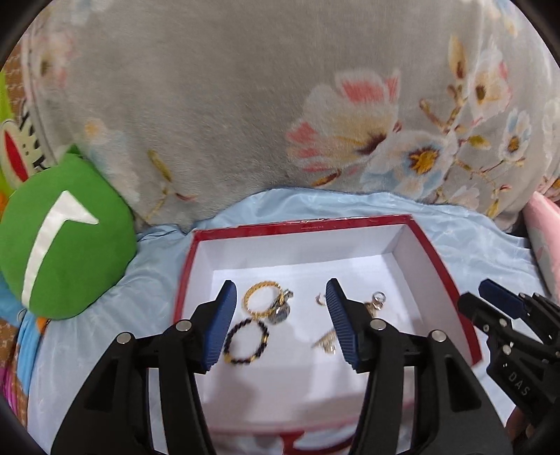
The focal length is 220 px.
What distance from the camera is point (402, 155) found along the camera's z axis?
1.078ft

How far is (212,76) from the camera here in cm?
22.2

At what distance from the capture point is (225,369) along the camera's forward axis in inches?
8.81

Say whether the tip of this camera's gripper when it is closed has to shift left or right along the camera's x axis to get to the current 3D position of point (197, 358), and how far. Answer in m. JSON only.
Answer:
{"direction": "left", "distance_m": 0.029}

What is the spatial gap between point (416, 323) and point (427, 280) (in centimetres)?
6.8

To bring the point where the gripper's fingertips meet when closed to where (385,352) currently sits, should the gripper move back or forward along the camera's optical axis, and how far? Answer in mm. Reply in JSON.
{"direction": "back", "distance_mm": 72}

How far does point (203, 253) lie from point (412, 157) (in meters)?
0.391

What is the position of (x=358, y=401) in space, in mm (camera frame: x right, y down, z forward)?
(95, 212, 184)

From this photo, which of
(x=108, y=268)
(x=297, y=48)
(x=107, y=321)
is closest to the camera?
(x=297, y=48)

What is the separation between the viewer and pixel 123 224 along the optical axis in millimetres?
346

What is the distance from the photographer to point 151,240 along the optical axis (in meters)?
0.396

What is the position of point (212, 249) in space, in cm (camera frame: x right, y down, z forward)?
(-9.9, 3.3, 30.6)

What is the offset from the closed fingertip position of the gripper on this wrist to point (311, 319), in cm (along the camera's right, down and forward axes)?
(4.3, 9.1, 14.5)

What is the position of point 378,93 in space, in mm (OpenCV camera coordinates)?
(141, -190, 241)

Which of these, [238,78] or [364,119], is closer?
[238,78]

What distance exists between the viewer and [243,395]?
200 mm

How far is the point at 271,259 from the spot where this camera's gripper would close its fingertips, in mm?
202

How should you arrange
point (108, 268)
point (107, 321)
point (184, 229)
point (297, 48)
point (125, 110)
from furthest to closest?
point (184, 229) > point (108, 268) > point (107, 321) > point (125, 110) > point (297, 48)

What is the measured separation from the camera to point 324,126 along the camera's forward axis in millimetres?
289

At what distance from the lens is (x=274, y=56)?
20.7 cm

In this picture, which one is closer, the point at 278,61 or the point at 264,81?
the point at 278,61

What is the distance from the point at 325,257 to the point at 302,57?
0.295 metres

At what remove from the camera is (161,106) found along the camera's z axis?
0.239 m

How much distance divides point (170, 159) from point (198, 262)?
0.575 ft

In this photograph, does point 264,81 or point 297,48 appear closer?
point 297,48

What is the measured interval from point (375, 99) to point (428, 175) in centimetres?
21.2

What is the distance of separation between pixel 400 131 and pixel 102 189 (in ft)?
1.799
